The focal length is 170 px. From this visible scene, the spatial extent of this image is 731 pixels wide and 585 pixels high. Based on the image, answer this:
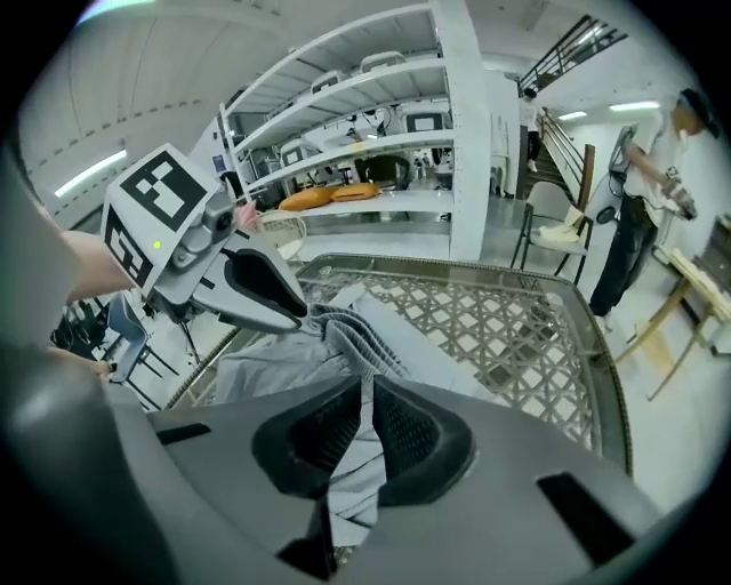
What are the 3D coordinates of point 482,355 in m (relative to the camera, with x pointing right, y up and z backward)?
(0.150, -0.083, -0.192)

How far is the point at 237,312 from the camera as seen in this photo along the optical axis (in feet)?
0.405

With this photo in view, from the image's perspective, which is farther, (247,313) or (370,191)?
(370,191)

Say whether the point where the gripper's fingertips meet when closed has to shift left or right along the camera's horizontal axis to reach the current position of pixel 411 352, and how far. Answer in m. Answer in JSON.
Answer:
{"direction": "right", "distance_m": 0.062}

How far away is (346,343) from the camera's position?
201 millimetres

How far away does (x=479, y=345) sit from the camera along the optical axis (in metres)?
0.204

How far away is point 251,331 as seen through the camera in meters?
0.294

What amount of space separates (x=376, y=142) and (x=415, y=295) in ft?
3.442

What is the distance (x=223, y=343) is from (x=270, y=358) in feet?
0.446

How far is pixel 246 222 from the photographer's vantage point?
4.792 ft

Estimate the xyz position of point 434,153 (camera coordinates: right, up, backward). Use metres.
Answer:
(0.580, 1.190, -1.192)

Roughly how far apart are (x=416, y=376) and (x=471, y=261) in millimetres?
1659

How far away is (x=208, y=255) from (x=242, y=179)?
2.067 m

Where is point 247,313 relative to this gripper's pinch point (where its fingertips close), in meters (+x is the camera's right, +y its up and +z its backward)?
(-0.095, 0.035, -0.023)

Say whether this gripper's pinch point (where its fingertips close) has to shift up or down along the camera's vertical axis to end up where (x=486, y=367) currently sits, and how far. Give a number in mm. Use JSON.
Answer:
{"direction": "down", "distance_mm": 40}

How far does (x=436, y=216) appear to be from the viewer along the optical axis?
64.89 inches

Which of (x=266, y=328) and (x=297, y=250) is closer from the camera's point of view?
(x=266, y=328)

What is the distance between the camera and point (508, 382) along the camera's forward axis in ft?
0.510

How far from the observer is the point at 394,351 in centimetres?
20.7

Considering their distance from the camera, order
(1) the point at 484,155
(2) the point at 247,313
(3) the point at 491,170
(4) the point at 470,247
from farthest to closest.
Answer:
(3) the point at 491,170 > (4) the point at 470,247 > (1) the point at 484,155 > (2) the point at 247,313

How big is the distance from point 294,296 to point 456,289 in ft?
0.884

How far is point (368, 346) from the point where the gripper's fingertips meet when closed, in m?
0.086

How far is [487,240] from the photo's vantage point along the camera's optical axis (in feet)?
5.289

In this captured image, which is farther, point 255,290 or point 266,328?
point 255,290

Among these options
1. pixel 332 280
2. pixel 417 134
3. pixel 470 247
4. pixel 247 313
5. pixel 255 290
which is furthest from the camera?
pixel 470 247

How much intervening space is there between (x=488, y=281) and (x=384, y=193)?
4.673 ft

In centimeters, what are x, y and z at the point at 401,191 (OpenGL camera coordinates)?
(31.6, 92.5, -143.8)
